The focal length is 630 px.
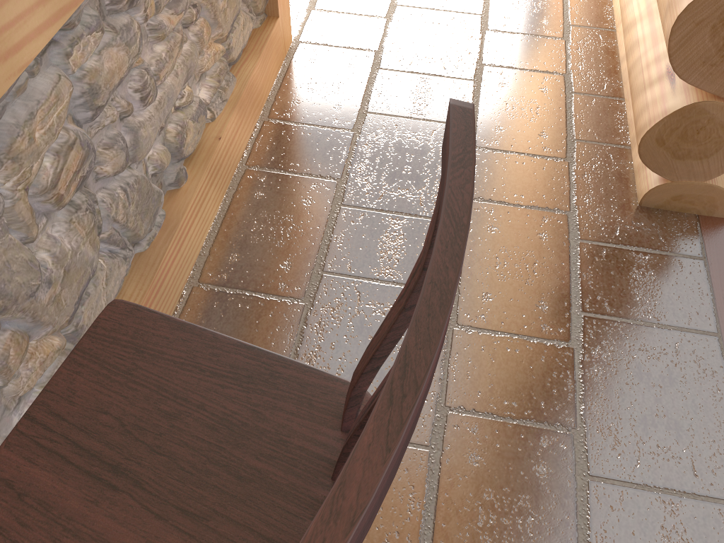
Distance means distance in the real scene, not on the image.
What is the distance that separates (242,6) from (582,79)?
1433 mm

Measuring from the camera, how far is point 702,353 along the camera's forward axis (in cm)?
186

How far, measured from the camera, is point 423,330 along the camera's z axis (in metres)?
0.33

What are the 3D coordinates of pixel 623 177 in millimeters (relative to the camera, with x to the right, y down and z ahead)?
(964, -347, 2308)

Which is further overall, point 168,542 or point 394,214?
point 394,214

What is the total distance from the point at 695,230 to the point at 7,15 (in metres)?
2.08

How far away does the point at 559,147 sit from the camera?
2.40 metres

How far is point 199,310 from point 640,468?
4.32ft

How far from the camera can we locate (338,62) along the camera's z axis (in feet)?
8.88

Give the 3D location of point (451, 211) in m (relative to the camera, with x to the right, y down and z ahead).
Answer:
(0.06, -0.04, 0.39)

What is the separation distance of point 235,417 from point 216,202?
145cm

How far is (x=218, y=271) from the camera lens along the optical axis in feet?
6.58

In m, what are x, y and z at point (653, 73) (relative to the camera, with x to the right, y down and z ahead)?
(0.97, -0.66, 2.09)

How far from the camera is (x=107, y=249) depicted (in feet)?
5.30

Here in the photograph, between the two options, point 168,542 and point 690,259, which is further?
point 690,259

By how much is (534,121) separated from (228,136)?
3.95 feet

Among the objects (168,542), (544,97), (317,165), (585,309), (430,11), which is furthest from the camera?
(430,11)

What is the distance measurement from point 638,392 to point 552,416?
0.88ft

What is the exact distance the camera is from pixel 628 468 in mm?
1641

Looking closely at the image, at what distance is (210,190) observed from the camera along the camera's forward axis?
6.77 ft

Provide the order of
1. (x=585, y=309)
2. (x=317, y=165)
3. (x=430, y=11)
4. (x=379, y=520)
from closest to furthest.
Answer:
(x=379, y=520)
(x=585, y=309)
(x=317, y=165)
(x=430, y=11)

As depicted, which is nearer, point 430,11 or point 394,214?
point 394,214

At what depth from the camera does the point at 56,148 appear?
131 cm
